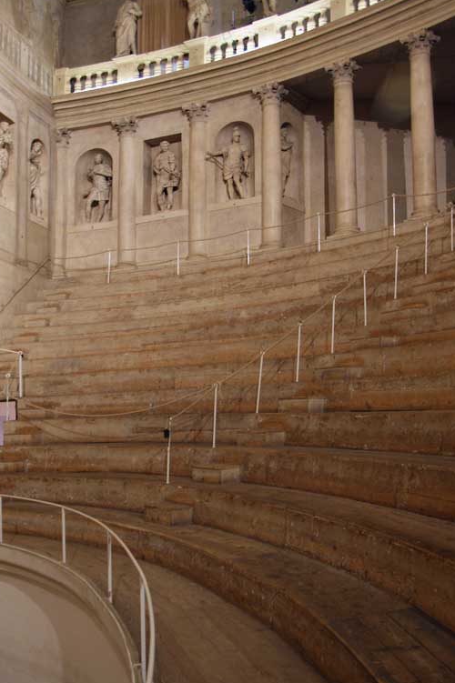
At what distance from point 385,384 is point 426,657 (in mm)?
4223

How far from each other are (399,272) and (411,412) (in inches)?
229

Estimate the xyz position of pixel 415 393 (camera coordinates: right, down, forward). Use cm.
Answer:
(194, 54, 684)

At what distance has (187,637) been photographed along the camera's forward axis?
4603 millimetres

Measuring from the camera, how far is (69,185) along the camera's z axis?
20419mm

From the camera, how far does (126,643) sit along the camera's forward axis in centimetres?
444

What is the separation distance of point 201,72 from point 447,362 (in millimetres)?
14767

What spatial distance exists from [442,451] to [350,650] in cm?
258

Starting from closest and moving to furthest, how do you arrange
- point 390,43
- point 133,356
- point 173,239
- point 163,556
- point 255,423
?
1. point 163,556
2. point 255,423
3. point 133,356
4. point 390,43
5. point 173,239

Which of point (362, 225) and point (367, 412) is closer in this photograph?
point (367, 412)

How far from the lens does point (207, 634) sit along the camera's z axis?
4.65m

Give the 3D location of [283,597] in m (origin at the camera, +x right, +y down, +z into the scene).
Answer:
(0.39, 1.80, 4.57)

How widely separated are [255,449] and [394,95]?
1553 cm

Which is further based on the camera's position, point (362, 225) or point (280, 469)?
point (362, 225)

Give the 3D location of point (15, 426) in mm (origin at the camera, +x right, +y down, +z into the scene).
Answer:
(-3466, 1387, 10595)

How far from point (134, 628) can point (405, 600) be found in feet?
6.51

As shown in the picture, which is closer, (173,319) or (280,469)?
(280,469)

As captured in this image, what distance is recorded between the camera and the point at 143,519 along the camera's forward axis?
734 centimetres

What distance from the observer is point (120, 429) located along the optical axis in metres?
9.94

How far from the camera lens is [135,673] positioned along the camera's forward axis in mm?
3918

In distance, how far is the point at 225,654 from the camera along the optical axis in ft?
14.2

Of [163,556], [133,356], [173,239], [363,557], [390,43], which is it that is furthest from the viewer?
[173,239]

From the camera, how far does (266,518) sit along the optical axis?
6.00 m
